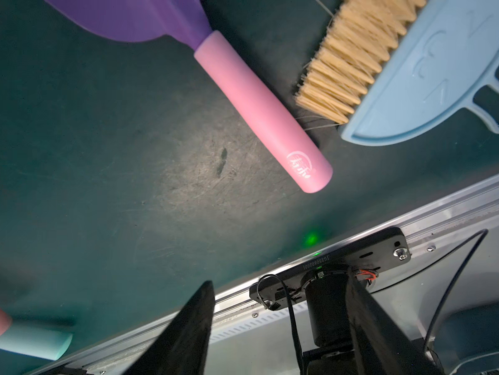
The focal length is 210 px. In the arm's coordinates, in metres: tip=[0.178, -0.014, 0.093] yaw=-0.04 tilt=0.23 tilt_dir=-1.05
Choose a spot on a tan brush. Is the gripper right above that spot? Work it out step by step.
Tan brush: pixel (369, 24)
Spot straight below the gripper: (264, 171)
Gap right in the picture ≈ 0.056 m
Gap up in the picture ≈ 0.089 m
Picture right, in the arm's axes = (cos(yaw), sin(yaw)) = (cos(-0.04), sin(-0.04)) = (0.999, -0.040)
Picture up, in the arm's axes = (-sin(yaw), cos(yaw)) = (0.040, 0.999)
Move = gap right · picture right + gap up · picture up = 0.056 · (0.999, -0.040) + 0.089 · (0.040, 0.999) = (0.060, 0.087) m
Goal = tip + move = (0.178, -0.014) + (0.060, 0.087) = (0.238, 0.073) m
Distance to move = √(0.060² + 0.087²) = 0.106 m
Lined up (within 0.02 m)? 0.106 ≥ 0.02, so no
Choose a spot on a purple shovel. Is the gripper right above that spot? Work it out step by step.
Purple shovel: pixel (121, 20)
Spot straight below the gripper: (264, 171)
Gap right in the picture ≈ -0.063 m
Gap up in the picture ≈ 0.092 m
Picture right, in the arm's axes = (cos(yaw), sin(yaw)) = (cos(-0.04), sin(-0.04)) = (0.999, -0.040)
Picture up, in the arm's axes = (-sin(yaw), cos(yaw)) = (0.040, 0.999)
Move = gap right · picture right + gap up · picture up = -0.063 · (0.999, -0.040) + 0.092 · (0.040, 0.999) = (-0.059, 0.094) m
Goal = tip + move = (0.178, -0.014) + (-0.059, 0.094) = (0.119, 0.080) m
Distance to move = √((-0.059)² + 0.094²) = 0.111 m
Lined up (within 0.02 m)? 0.111 ≥ 0.02, so no
